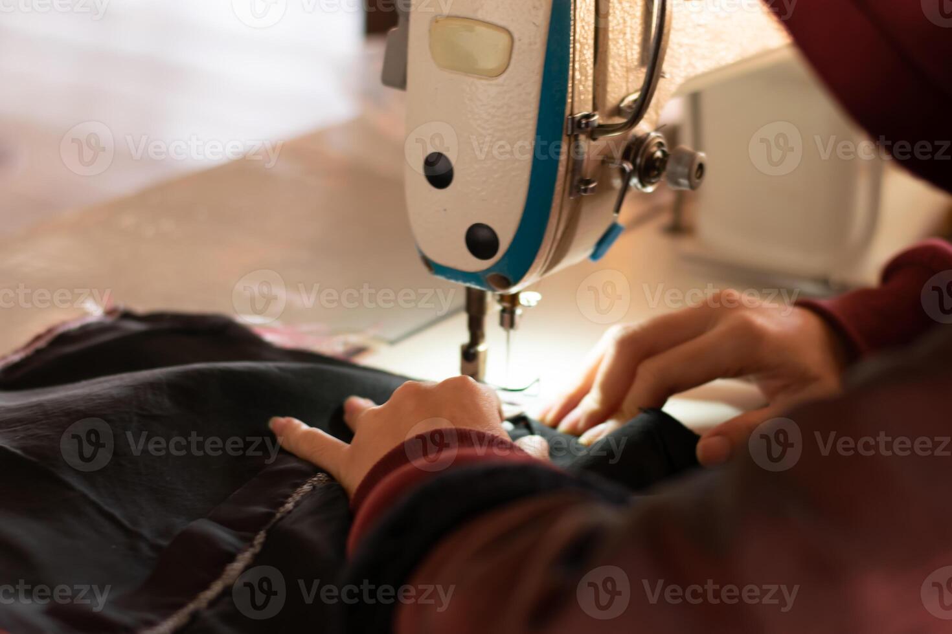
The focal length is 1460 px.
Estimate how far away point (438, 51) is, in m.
0.755
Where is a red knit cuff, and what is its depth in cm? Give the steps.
Location: (423, 468)
Edge pixels: (351, 504), (508, 439)
Span in pixels = sqrt((508 - 351)^2 + (504 - 439)^2) = 170 px
Physical span ≈ 7.5 cm
Depth = focal length * physical span / span in pixels = 1460 * 7.5 / 170 = 64.4 cm
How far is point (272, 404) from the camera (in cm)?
78.2
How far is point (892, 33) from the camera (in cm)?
86.6
